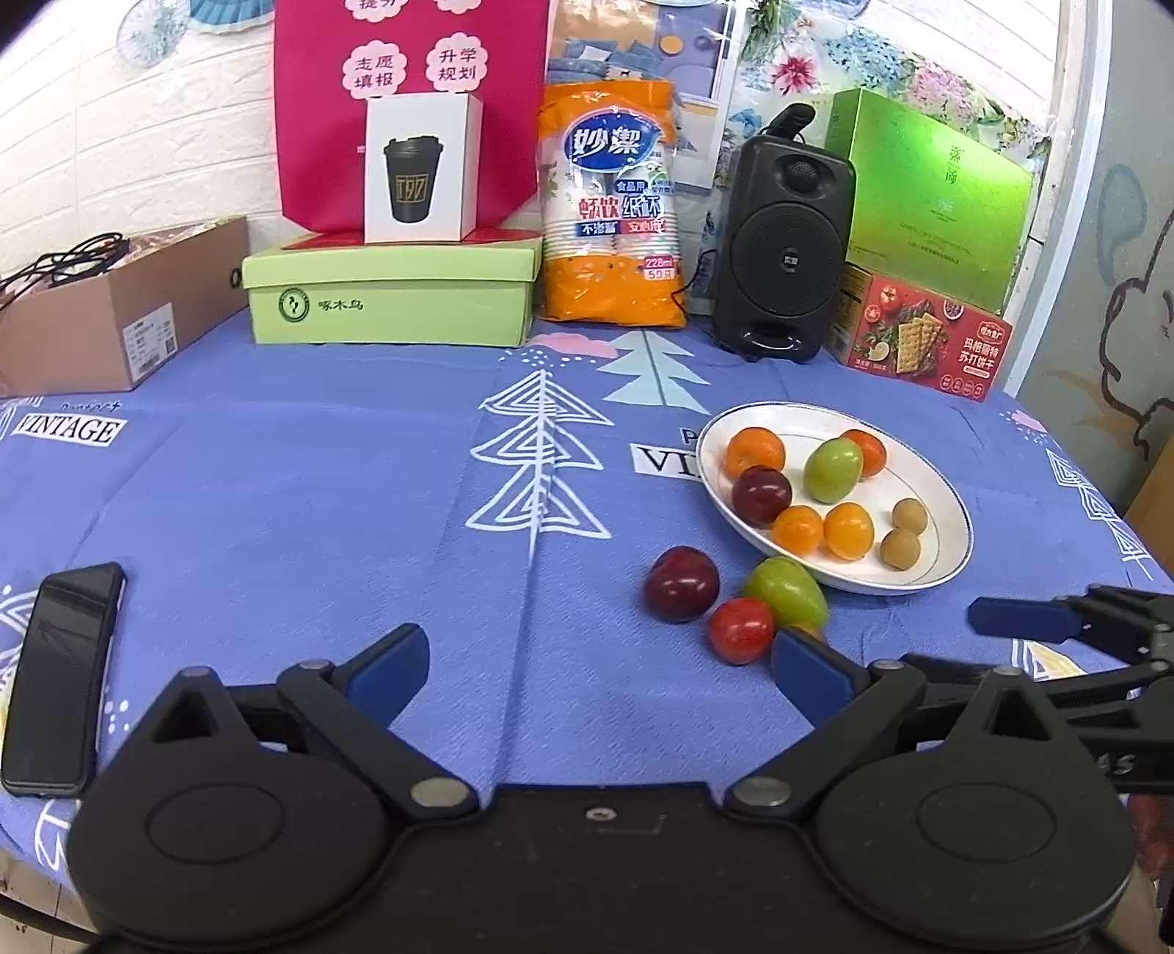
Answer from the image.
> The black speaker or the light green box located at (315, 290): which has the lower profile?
light green box
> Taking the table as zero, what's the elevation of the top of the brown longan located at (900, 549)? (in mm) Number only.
21
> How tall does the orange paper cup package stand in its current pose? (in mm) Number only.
243
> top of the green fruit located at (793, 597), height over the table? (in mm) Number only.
25
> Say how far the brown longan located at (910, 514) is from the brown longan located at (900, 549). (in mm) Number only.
43
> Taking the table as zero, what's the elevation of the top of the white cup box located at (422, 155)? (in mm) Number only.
218
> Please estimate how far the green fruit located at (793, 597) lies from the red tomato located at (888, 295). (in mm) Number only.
406
